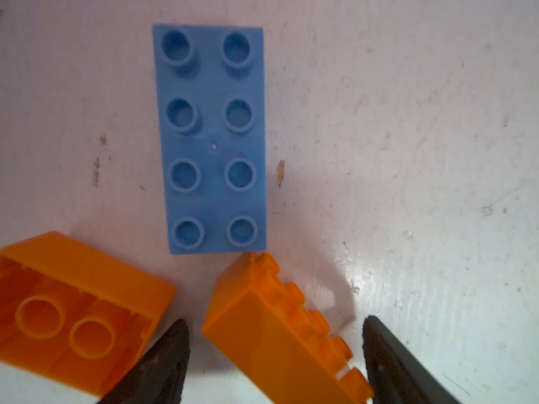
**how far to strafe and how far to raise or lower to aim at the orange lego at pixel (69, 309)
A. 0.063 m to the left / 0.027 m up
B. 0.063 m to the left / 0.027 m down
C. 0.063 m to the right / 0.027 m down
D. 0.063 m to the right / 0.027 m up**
A

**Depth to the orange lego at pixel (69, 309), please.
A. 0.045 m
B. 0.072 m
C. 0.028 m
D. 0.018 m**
B

